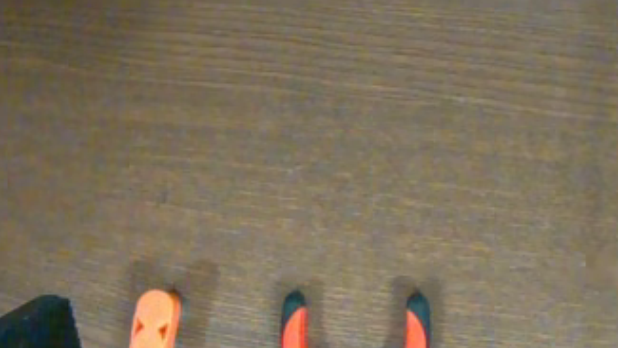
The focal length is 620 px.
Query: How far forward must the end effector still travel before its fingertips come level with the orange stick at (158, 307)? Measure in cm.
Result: 15.8 centimeters
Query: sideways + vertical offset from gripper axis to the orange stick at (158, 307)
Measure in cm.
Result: 10.7 centimeters to the left, then 15.0 centimeters down
